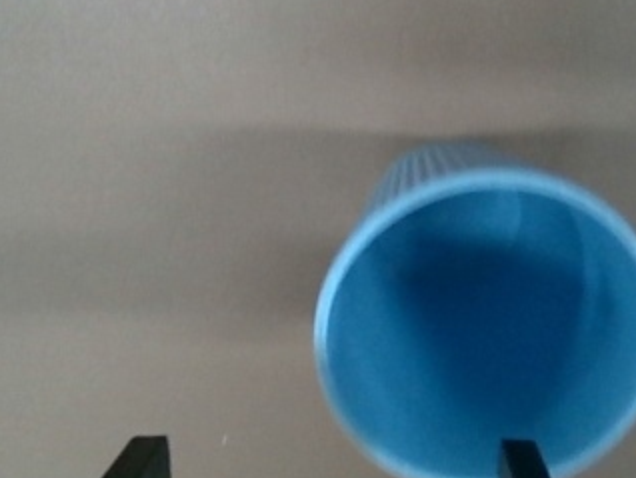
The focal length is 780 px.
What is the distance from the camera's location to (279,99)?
264 mm

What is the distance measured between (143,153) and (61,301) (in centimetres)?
6.5

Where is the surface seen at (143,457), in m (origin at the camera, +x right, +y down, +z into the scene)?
(-0.032, 0.041, 0.149)

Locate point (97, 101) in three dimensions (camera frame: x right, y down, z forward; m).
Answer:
(-0.074, -0.047, 0.267)

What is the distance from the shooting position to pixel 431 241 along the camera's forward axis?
0.899 ft

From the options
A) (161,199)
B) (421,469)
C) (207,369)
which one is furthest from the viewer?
(207,369)

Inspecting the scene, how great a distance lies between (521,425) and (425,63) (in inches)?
4.81

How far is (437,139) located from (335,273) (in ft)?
0.334

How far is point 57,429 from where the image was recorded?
30.8cm

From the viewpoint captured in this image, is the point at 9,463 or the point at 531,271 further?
the point at 9,463

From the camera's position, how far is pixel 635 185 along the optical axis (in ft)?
0.879

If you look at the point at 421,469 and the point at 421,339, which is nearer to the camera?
the point at 421,469

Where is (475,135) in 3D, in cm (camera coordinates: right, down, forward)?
(5.5, -3.6, 26.4)

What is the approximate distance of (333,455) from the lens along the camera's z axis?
30.8cm

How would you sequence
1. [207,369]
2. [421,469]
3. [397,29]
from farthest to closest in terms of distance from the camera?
1. [207,369]
2. [397,29]
3. [421,469]

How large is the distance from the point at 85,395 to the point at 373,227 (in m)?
0.166

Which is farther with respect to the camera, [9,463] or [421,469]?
[9,463]

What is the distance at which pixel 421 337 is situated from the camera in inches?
10.27

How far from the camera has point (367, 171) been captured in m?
0.270

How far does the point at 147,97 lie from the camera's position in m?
0.265

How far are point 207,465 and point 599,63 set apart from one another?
211 millimetres

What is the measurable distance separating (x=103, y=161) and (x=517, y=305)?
15.2 cm

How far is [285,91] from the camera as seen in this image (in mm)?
263
